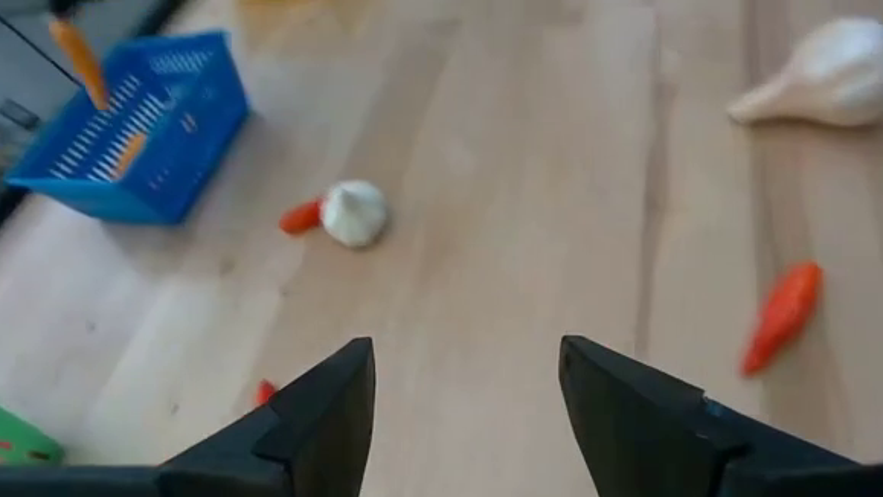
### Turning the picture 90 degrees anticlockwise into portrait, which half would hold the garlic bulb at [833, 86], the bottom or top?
top

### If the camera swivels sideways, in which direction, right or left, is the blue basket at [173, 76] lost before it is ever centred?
right

